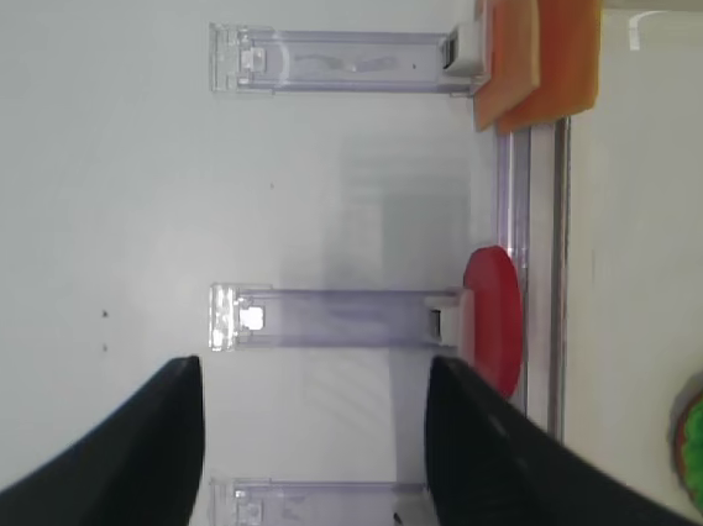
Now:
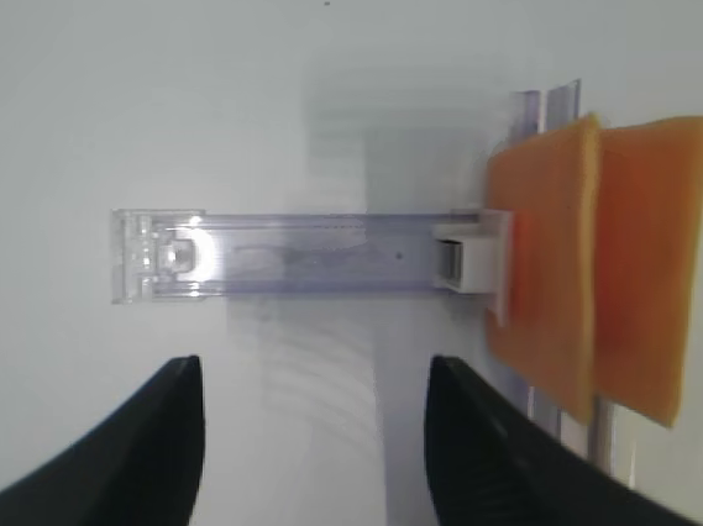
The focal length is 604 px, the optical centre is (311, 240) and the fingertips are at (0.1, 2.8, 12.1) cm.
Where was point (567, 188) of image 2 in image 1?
out of view
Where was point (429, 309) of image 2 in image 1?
[436, 109]
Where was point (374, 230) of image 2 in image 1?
[397, 46]
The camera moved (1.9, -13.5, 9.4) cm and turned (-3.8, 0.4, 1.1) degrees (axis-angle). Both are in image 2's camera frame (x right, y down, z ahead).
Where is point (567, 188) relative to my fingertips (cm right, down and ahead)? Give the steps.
Same point in image 1: out of view, so can't triangulate
Depth ≈ 17.1 cm
Right of the camera = (x − centre x) × depth / focal length = (567 − 311) × 17.1 / 604 = 7.2 cm
Down from the camera = (y − centre y) × depth / focal length = (188 − 240) × 17.1 / 604 = -1.5 cm
From the fingertips = (right, down, depth) − fingertips = (7.2, -1.5, 17.1) − (0.1, 2.8, 12.1) = (7.1, -4.3, 5.0) cm
Between the fingers? no
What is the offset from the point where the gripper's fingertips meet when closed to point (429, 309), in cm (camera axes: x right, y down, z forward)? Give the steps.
Same point in image 1: (436, 109)
Lens distortion: small
With the camera's turn undone = (436, 109) rotated by (3.8, -0.4, -1.1) degrees = (431, 64)
Disparity in y = 64 − 309 = -245 px
Pixels from centre = 64 − 240 = -176 px
Depth = (focal length × move down − pixels from centre × move ahead) / disparity = (604 × (-13.5) − (-176) × 9.4) / (-245) = (-8154 − (-1654.4)) / (-245) = -6499.6 / (-245) = 26.5 cm
Right of the camera = (x − centre x) × depth / focal length = (429 − 311) × 26.5 / 604 = 5.2 cm
Down from the camera = (y − centre y) × depth / focal length = (309 − 240) × 26.5 / 604 = 3.0 cm
From the fingertips = (right, down, depth) − fingertips = (5.2, 3.0, 26.5) − (0.1, 2.8, 12.1) = (5.1, 0.2, 14.4) cm
Between the fingers? no
